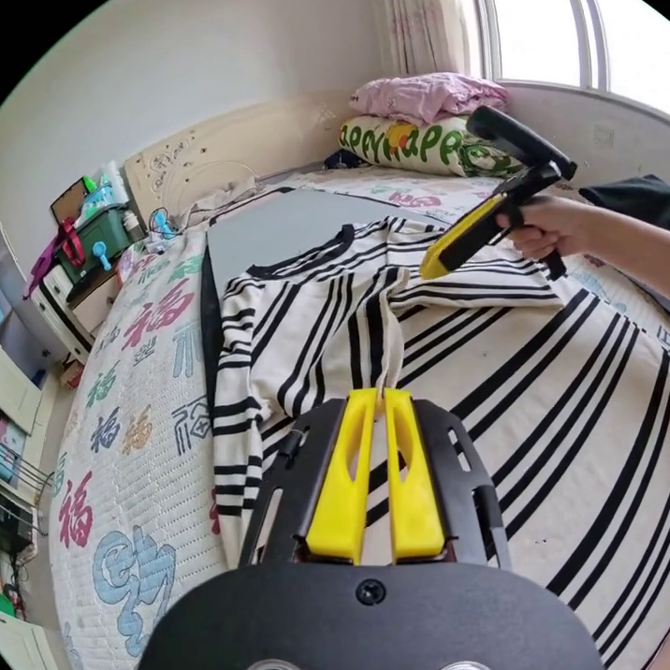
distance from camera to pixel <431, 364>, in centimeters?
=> 25.4 cm.
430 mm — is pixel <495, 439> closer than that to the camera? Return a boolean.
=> True
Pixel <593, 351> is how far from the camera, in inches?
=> 8.4 in.
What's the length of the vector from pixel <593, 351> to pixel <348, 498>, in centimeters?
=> 33.5 cm.
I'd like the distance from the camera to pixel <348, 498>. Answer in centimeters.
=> 6.6 cm.
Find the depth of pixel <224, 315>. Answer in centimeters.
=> 42.4 cm.
